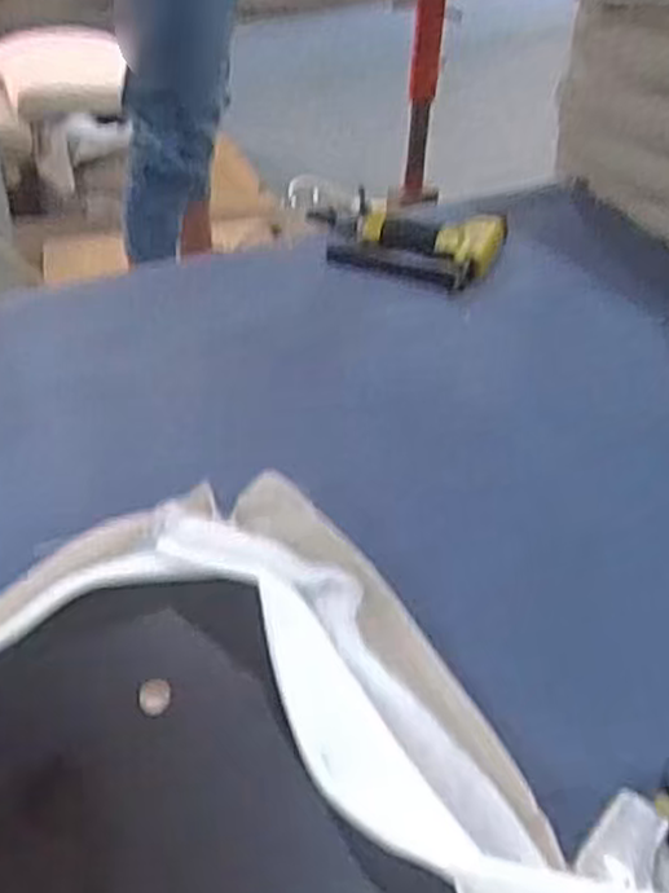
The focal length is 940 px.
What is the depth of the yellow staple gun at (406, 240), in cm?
119.6
